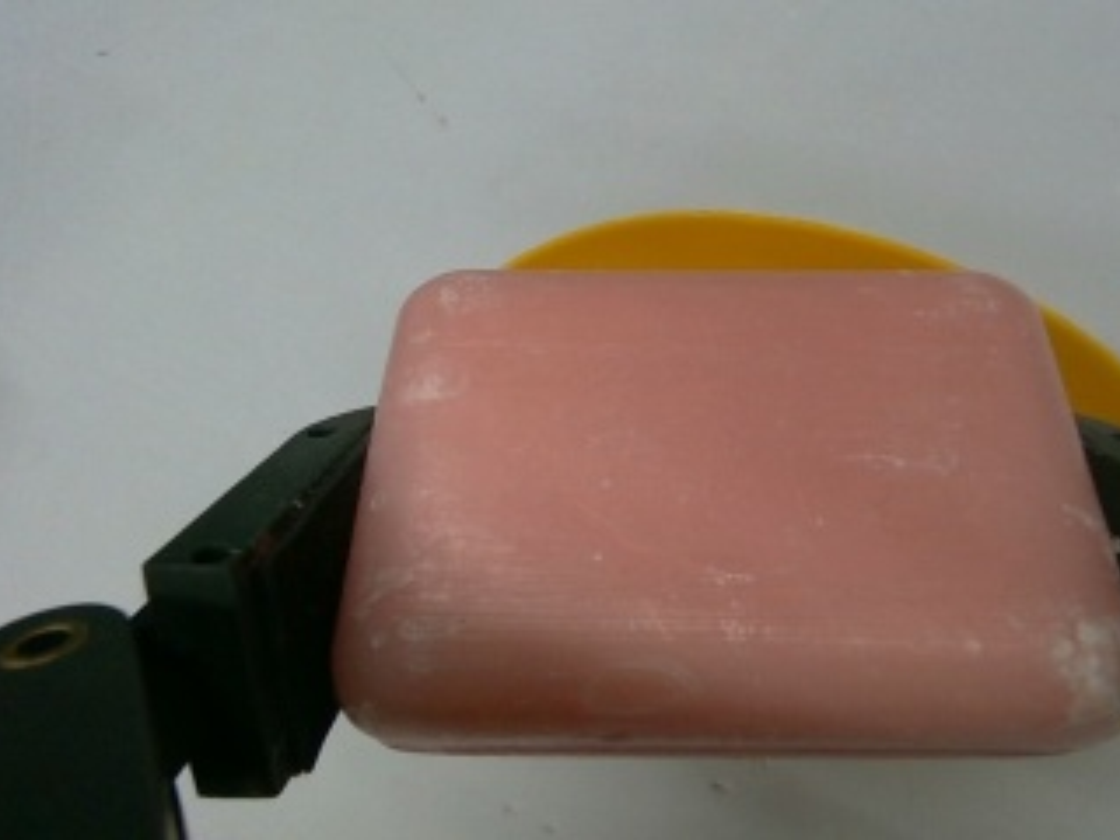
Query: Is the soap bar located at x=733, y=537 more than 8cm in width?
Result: nope
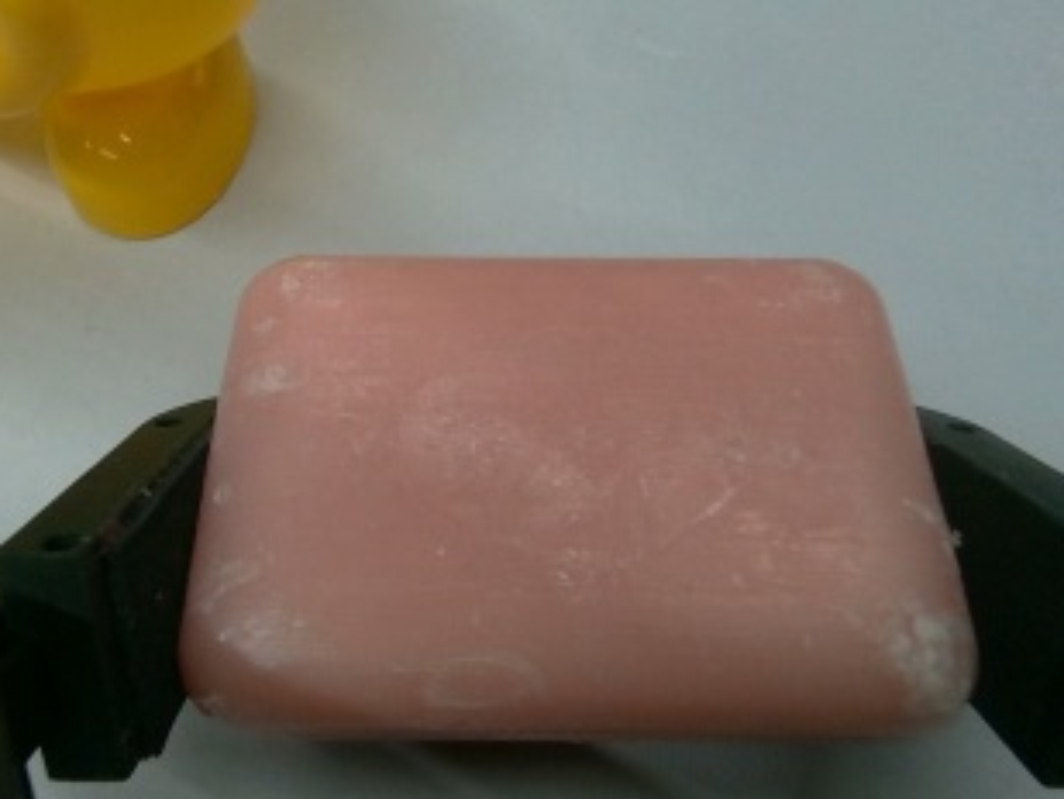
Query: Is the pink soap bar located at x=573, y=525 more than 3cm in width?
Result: yep
